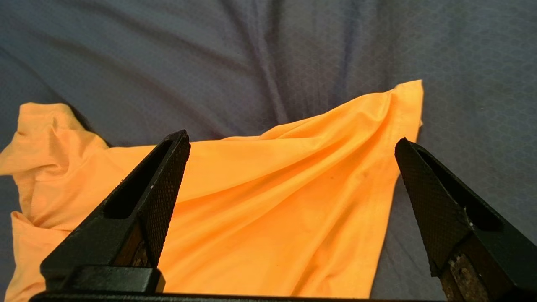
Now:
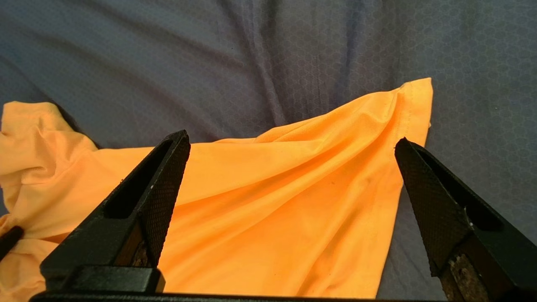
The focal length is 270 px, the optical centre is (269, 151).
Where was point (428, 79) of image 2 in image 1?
[419, 81]
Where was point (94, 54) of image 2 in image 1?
[107, 58]
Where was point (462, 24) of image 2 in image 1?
[451, 31]
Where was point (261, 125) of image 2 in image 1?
[264, 124]
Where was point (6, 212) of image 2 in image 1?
[17, 209]
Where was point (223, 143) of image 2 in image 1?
[229, 141]
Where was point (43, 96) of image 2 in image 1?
[57, 97]
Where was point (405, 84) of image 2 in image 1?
[398, 85]
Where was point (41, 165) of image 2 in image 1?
[54, 163]
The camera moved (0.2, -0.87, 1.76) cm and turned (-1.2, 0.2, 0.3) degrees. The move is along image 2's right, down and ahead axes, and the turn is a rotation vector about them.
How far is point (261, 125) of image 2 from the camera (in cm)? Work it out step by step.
In image 1: (264, 124)
Lens distortion: small
Corrected for the turn = (264, 124) rotated by (1.2, -0.2, -0.3) degrees = (263, 118)
Disparity in y = 118 - 125 = -7 px, too small to triangulate
Depth ≈ 26.9 cm
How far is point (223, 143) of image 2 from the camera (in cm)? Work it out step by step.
In image 1: (229, 141)
Lens distortion: small
Corrected for the turn = (229, 141) rotated by (1.2, -0.2, -0.3) degrees = (228, 136)
Disparity in y = 136 - 143 = -7 px, too small to triangulate
Depth ≈ 27.3 cm
